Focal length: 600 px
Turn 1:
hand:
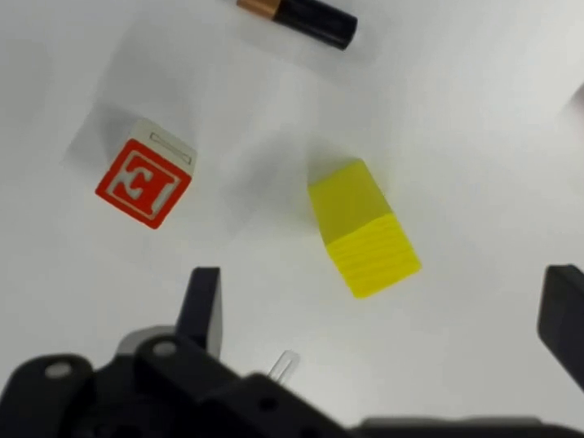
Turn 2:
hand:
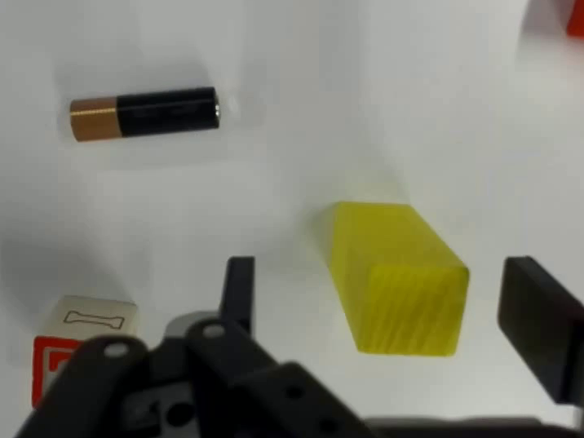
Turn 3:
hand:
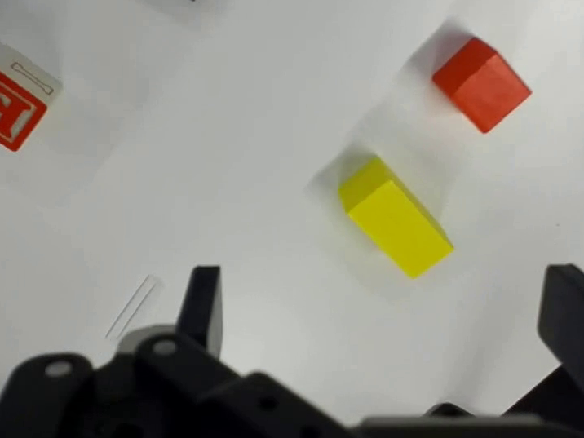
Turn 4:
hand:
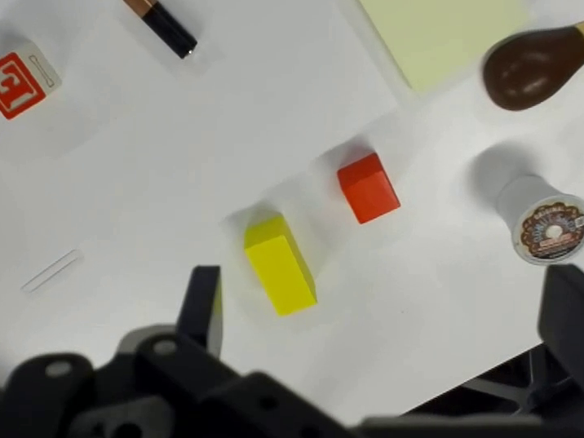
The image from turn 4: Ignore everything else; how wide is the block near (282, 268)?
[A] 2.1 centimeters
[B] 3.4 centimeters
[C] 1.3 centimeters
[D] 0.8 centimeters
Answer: B
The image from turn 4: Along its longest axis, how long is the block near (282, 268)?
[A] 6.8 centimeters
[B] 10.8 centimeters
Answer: A
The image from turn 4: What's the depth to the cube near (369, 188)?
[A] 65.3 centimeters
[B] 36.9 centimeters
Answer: B
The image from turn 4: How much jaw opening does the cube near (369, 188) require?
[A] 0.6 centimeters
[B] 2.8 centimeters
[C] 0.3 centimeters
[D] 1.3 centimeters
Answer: B
